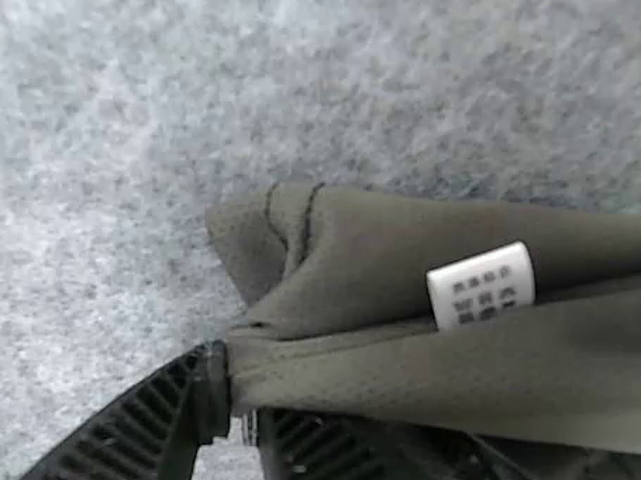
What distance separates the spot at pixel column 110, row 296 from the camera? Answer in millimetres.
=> 109 millimetres
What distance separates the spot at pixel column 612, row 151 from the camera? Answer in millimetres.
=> 110 millimetres
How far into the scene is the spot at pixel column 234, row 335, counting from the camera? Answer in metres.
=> 0.113 metres
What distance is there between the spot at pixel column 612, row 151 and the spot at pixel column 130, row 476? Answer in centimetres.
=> 9.0 centimetres
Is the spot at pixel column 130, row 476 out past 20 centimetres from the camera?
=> no
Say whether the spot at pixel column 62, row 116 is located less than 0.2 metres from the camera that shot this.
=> yes
